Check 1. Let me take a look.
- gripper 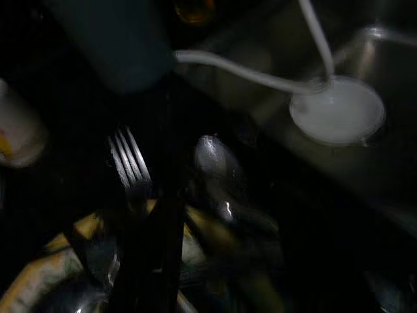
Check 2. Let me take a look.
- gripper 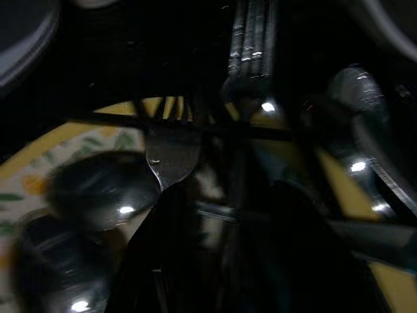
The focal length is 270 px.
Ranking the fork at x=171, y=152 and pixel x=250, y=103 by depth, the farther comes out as pixel x=250, y=103.
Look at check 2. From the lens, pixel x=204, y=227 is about 11.3 cm away.
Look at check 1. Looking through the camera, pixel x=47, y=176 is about 29.6 cm away.
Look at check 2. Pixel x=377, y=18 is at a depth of 20.3 cm.
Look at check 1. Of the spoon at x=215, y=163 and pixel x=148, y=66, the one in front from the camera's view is the spoon at x=215, y=163.
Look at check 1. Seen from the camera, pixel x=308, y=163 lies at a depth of 24.2 cm.
